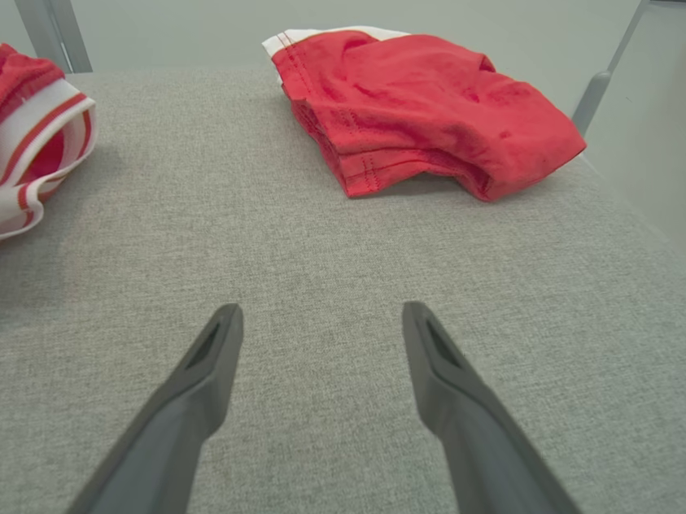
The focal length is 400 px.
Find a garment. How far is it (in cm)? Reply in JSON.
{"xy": [410, 111], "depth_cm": 22.4}
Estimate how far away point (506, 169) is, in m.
0.22
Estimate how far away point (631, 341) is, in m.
0.18
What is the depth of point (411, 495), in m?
0.14
